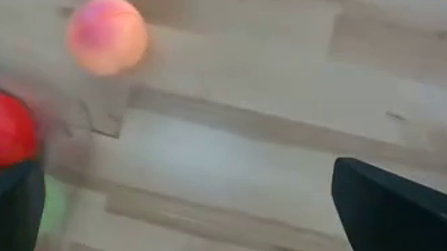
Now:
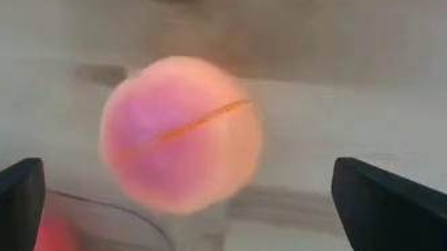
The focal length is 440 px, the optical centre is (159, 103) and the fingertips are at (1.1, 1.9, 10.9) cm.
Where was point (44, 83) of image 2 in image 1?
[40, 14]
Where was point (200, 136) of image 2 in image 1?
[116, 21]
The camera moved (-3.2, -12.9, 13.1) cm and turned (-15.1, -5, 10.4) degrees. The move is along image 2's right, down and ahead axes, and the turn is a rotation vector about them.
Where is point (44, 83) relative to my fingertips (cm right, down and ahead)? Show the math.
Match in image 1: (40, 14)
Lens distortion: small
With the camera's turn undone = (40, 14) rotated by (15.1, 5, -10.4) degrees = (46, -90)
Disparity in y = -90 − 83 = -173 px
Pixels from centre = -90 − 103 = -193 px
Depth = (focal length × move down − pixels from centre × move ahead) / disparity = (440 × (-12.9) − (-193) × 13.1) / (-173) = (-5676 − (-2528.3)) / (-173) = -3147.7 / (-173) = 18.2 cm
Right of the camera = (x − centre x) × depth / focal length = (44 − 159) × 18.2 / 440 = -4.8 cm
Down from the camera = (y − centre y) × depth / focal length = (83 − 103) × 18.2 / 440 = -0.8 cm
From the fingertips = (right, down, depth) − fingertips = (-4.8, -0.8, 18.2) − (1.1, 1.9, 10.9) = (-5.9, -2.7, 7.3) cm
Between the fingers? no
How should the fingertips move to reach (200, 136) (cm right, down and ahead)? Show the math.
Match in image 1: (116, 21)
Lens distortion: small
With the camera's turn undone = (116, 21) rotated by (15.1, 5, -10.4) degrees = (126, -100)
Disparity in y = -100 − 136 = -236 px
Pixels from centre = -100 − 103 = -203 px
Depth = (focal length × move down − pixels from centre × move ahead) / disparity = (440 × (-12.9) − (-203) × 13.1) / (-236) = (-5676 − (-2659.3)) / (-236) = -3016.7 / (-236) = 12.8 cm
Right of the camera = (x − centre x) × depth / focal length = (200 − 159) × 12.8 / 440 = 1.2 cm
Down from the camera = (y − centre y) × depth / focal length = (136 − 103) × 12.8 / 440 = 1.0 cm
From the fingertips = (right, down, depth) − fingertips = (1.2, 1.0, 12.8) − (1.1, 1.9, 10.9) = (0.1, -0.9, 1.9) cm
Between the fingers? no
